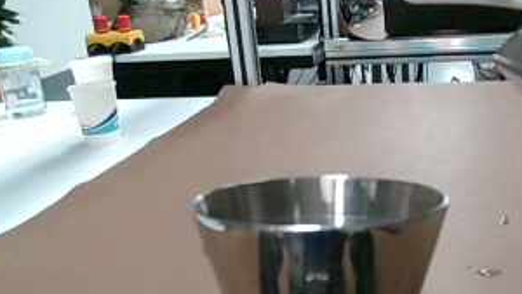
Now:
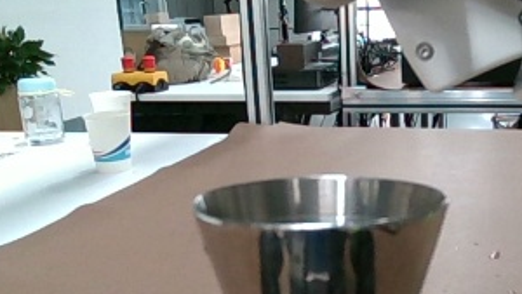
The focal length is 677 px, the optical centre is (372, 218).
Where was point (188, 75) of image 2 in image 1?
[164, 32]
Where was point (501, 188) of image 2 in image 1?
[500, 146]
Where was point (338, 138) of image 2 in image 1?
[327, 98]
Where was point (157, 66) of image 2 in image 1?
[132, 25]
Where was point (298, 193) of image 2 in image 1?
moved
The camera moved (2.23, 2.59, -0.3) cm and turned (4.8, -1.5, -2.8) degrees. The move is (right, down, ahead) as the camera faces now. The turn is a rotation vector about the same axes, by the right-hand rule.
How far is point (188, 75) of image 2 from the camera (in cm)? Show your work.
Same point in image 1: (164, 32)
Lens distortion: small
Without the rotation = (164, 32) rotated by (-4.8, 1.5, 2.8) degrees = (195, 84)
Disparity in y = 84 − 75 = 9 px, too small to triangulate
Estimated depth ≈ 213.8 cm
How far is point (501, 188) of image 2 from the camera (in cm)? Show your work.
Same point in image 1: (500, 146)
Lens distortion: small
Without the rotation = (500, 146) rotated by (-4.8, 1.5, 2.8) degrees = (520, 209)
Disparity in y = 209 − 188 = 21 px
Pixels from centre = 209 − 218 = -9 px
Depth = (focal length × move down − pixels from centre × move ahead) ÷ disparity = (677 × 2.59 − (-9) × (-0.3)) ÷ 21 = (1753.43 − 2.7) ÷ 21 = 1750.73 ÷ 21 = 83.4 cm
